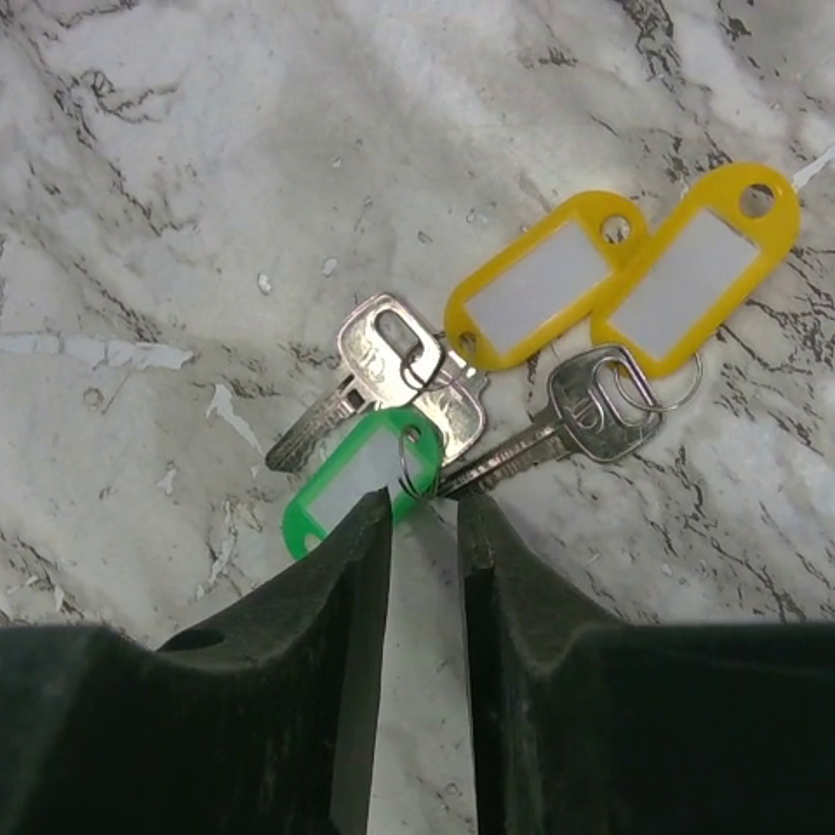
the yellow tag near [547, 279] actual length (mm) = 48
width of the yellow tag near [547, 279] (mm) = 22
d(the green-tagged key near [392, 435], the silver key near [581, 418]) (mm) = 43
